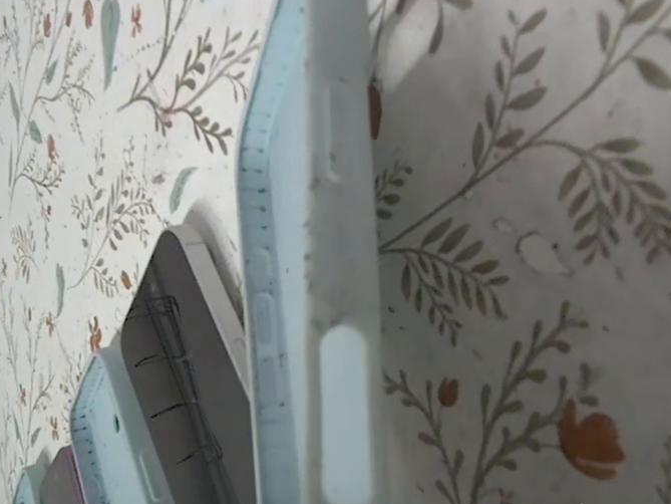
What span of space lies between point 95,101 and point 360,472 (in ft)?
0.809

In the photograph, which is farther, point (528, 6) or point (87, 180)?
point (87, 180)

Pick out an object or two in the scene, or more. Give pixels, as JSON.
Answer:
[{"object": "light blue phone case", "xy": [314, 316]}]

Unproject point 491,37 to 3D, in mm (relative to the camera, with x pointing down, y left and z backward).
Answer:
(-37, -30, -126)

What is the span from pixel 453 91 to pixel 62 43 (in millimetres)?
240

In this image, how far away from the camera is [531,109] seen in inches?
4.73

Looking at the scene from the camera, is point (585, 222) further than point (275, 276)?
No

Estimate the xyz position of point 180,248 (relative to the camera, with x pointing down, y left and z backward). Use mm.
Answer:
(-1, 48, -213)

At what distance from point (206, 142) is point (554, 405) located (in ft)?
0.453

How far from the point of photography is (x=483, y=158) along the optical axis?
12.9cm

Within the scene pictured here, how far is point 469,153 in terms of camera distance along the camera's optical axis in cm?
13.2

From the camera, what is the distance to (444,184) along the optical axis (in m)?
0.138

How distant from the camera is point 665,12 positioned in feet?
0.331

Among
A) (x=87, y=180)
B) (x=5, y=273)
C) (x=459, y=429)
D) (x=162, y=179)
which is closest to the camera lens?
(x=459, y=429)

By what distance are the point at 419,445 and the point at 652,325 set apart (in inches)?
2.38

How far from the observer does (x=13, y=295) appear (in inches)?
16.46

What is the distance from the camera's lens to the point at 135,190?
26.0cm

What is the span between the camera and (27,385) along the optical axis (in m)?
0.408
